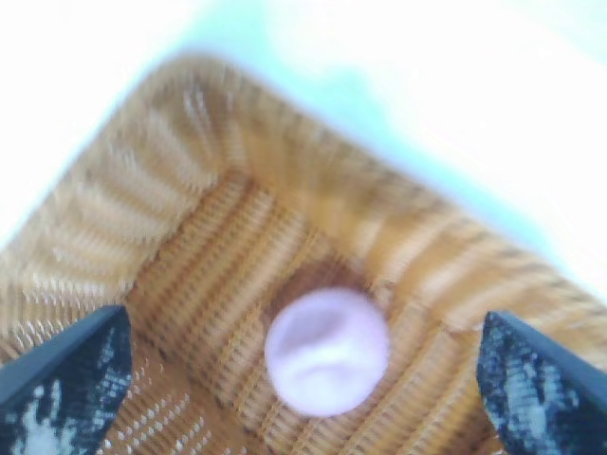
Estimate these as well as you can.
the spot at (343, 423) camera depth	28.8 centimetres.
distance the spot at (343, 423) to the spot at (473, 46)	27.3 centimetres.
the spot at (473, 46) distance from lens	35.6 centimetres.
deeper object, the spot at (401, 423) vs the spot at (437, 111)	The spot at (437, 111).
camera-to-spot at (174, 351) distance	30.4 centimetres.
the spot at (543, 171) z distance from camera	32.9 centimetres.
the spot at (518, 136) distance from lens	33.6 centimetres.
